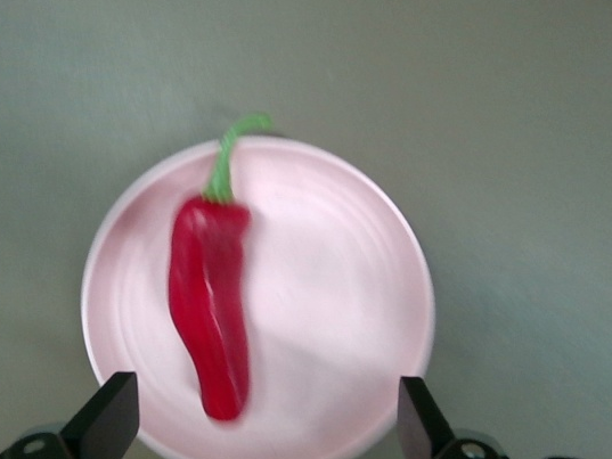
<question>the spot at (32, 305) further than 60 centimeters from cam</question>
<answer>no</answer>
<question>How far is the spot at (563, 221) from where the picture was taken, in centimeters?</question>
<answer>27.9 centimeters</answer>
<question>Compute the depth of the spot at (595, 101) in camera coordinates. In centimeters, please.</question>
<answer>27.3 centimeters</answer>
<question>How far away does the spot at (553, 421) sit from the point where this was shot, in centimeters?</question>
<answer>29.2 centimeters</answer>
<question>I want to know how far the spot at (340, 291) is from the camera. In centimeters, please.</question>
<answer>26.7 centimeters</answer>
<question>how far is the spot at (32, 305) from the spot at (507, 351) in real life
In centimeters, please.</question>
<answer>30.0 centimeters</answer>
